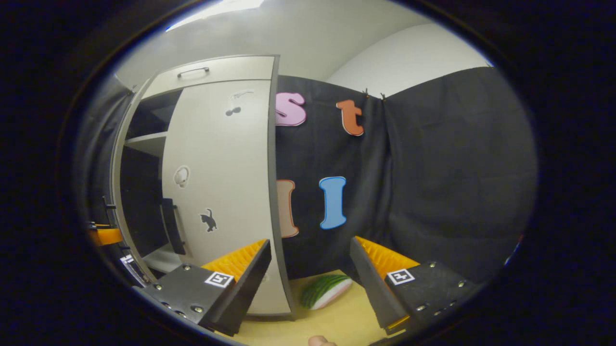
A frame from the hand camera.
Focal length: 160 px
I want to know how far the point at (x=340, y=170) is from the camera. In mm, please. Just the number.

789

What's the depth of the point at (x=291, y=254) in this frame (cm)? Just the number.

69.1

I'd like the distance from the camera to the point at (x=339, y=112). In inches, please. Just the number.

32.0

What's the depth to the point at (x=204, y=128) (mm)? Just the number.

266

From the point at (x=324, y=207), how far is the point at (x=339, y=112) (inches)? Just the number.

23.9

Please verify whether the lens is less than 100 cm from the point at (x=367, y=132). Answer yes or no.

Yes

